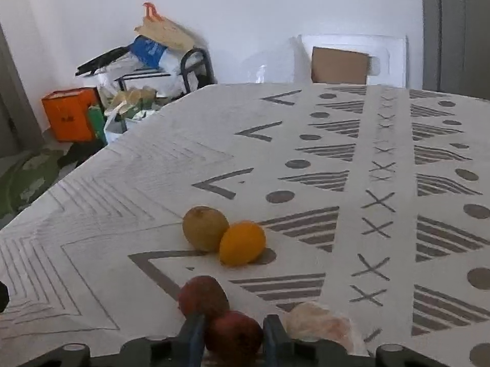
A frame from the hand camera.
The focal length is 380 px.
Operator: The small dark red fruit @ <234, 338> or the brown kiwi @ <204, 228>: which one is farther away from the camera?
Robot: the brown kiwi
Operator: The small orange citrus @ <242, 243> width, in mm?
Robot: around 26 millimetres
Operator: I'd like to know the distance between the brown kiwi @ <204, 228> and the small orange citrus @ <242, 243>. (in mm)
Robot: around 26 millimetres
